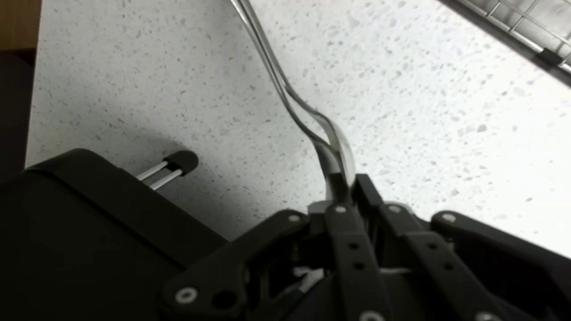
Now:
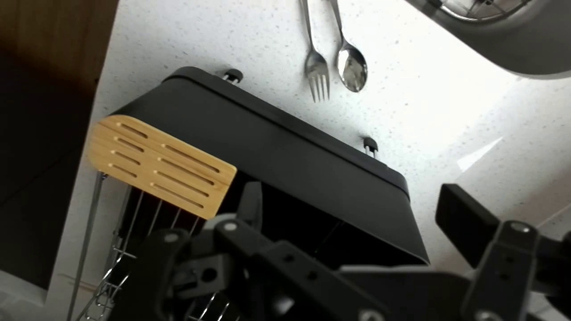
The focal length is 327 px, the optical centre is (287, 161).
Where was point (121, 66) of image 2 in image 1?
[47, 132]
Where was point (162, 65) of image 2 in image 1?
[93, 135]
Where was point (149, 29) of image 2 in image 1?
[75, 83]
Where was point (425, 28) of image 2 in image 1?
[549, 106]
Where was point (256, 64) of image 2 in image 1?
[221, 147]
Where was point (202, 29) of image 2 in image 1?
[141, 86]
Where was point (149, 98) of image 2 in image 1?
out of view
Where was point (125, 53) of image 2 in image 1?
[50, 115]
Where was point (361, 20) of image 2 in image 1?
[404, 83]
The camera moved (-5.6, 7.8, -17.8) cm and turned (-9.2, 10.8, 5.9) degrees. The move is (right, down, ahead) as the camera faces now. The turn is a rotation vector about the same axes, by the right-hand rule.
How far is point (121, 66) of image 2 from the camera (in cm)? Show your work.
In image 1: (47, 132)
Lens distortion: small
Corrected for the turn = (47, 132) rotated by (9.2, -10.8, -5.9) degrees = (-78, 101)
Disparity in x = -78 - 121 = -199 px
Pixels from centre = -78 - 287 = -365 px
Depth = (focal length * move right - pixels from centre * move ahead) / disparity = (327 * (-5.6) - (-365) * (-17.8)) / (-199) = (-1831.2 - 6497) / (-199) = -8328.2 / (-199) = 41.9 cm
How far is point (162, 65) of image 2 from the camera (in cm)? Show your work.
In image 1: (93, 135)
Lens distortion: small
Corrected for the turn = (93, 135) rotated by (9.2, -10.8, -5.9) degrees = (-13, 100)
Disparity in x = -13 - 162 = -175 px
Pixels from centre = -13 - 287 = -300 px
Depth = (focal length * move right - pixels from centre * move ahead) / disparity = (327 * (-5.6) - (-300) * (-17.8)) / (-175) = (-1831.2 - 5340) / (-175) = -7171.2 / (-175) = 41.0 cm
